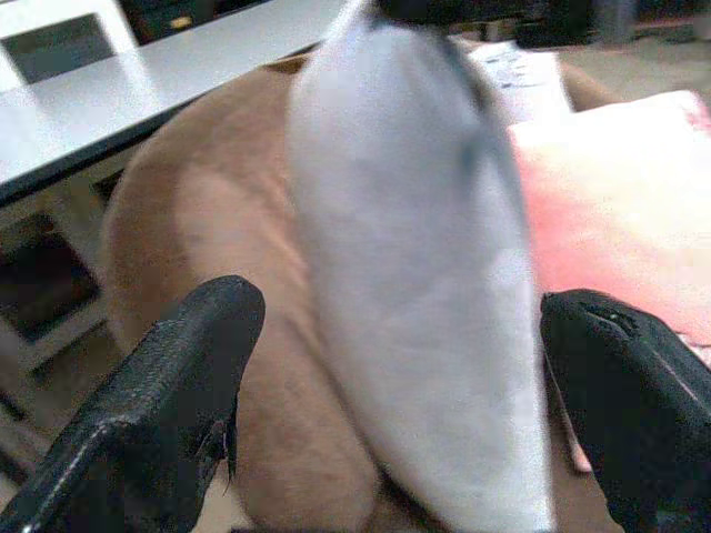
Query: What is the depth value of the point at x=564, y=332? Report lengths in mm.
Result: Around 92 millimeters.
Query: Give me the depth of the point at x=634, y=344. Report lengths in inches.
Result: 2.8 inches, roughly.
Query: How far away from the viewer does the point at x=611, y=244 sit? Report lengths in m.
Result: Looks like 0.447 meters.
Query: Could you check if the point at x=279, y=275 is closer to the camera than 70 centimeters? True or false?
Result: True.
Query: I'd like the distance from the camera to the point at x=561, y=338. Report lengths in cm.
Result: Depth: 9.4 centimeters.
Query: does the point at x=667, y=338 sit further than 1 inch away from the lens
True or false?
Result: True.
